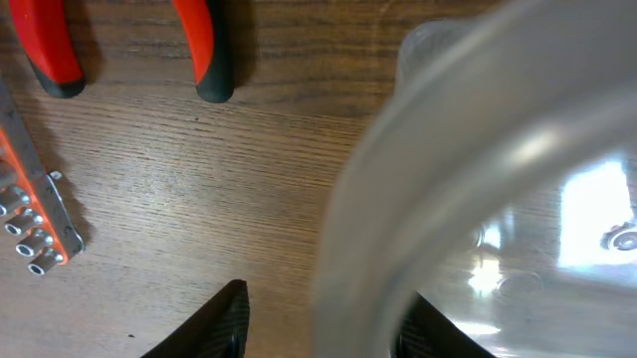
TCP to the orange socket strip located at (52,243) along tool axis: 2.3in.
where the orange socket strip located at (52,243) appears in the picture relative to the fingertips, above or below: Above.
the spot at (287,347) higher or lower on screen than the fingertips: Lower.
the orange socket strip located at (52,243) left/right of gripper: Left.
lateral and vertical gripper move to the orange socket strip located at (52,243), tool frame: 5.3in to the left, 1.1in down.
